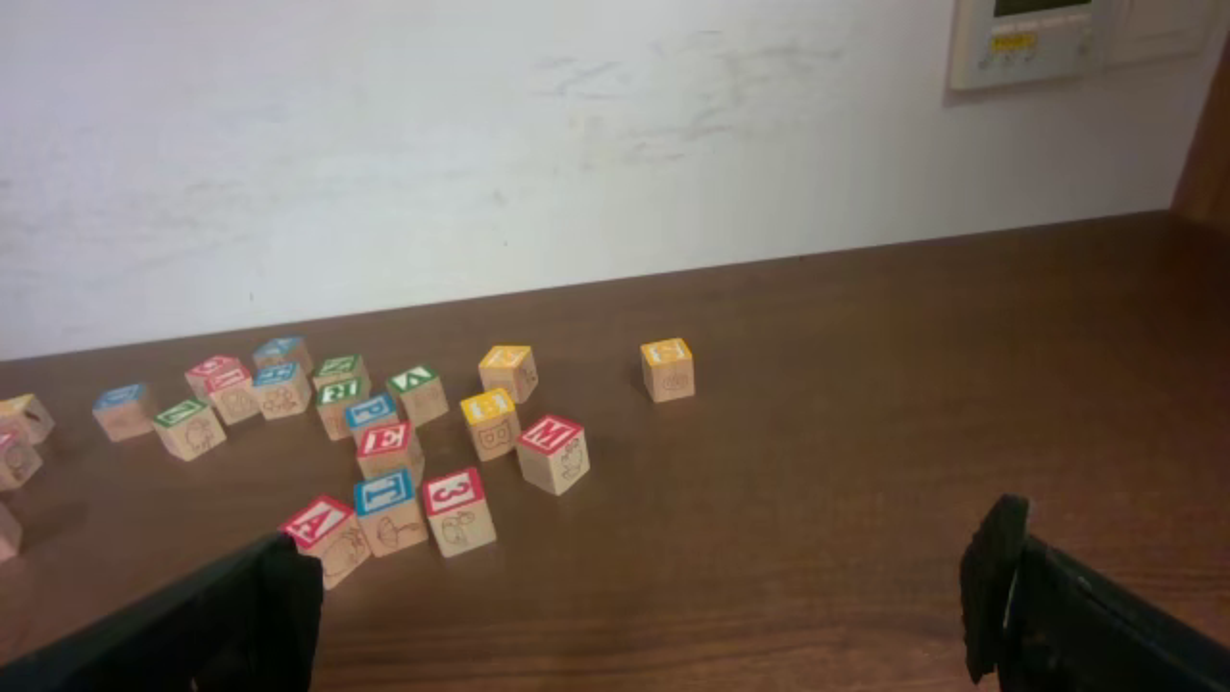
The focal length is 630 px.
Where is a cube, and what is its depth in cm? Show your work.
Position in the image: (391, 518)
Endpoints: (378, 479), (401, 548)
Size in pixels = sqrt((401 - 378)**2 + (548 - 479)**2) = 73 px
Actual size ~ 4.0 cm
Distance = focal length * actual size / size in pixels = 630 * 4.0 / 73 = 34.5 cm
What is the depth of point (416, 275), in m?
0.621
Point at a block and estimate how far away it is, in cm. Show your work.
Position in the image: (454, 500)
Endpoints: (447, 477), (469, 548)
Size in pixels = sqrt((469 - 447)**2 + (548 - 477)**2) = 74 px
Actual size ~ 4.0 cm
Distance = focal length * actual size / size in pixels = 630 * 4.0 / 74 = 34.1 cm
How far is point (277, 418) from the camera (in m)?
0.479
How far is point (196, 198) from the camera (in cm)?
57.2
